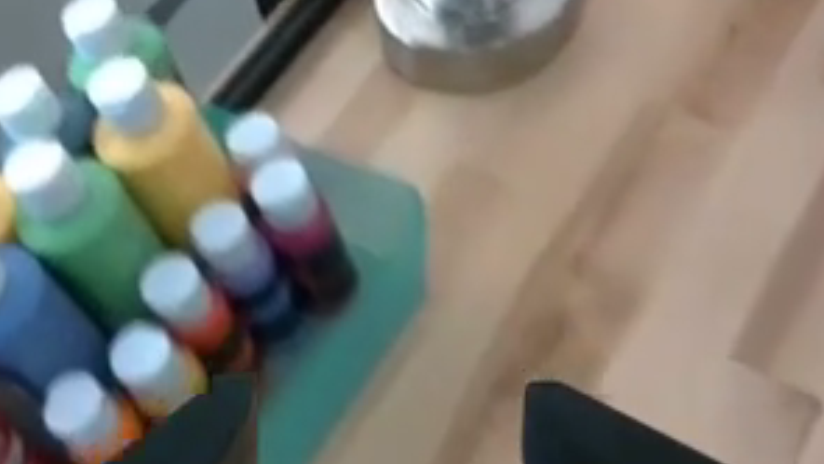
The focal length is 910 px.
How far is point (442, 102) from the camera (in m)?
0.567
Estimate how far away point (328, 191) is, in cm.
48.3
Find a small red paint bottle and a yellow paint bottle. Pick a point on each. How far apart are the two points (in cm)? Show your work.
Small red paint bottle: at (297, 225), depth ~ 42.8 cm
Yellow paint bottle: at (155, 146), depth ~ 40.3 cm
Difference in the image plane ~ 7.1 cm
Depth difference = 42.8 - 40.3 = 2.5 cm
Straight-line distance = sqrt(difference in the image plane**2 + depth difference**2) = sqrt(7.1**2 + 2.5**2) = 7.5 cm
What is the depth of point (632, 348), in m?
0.446
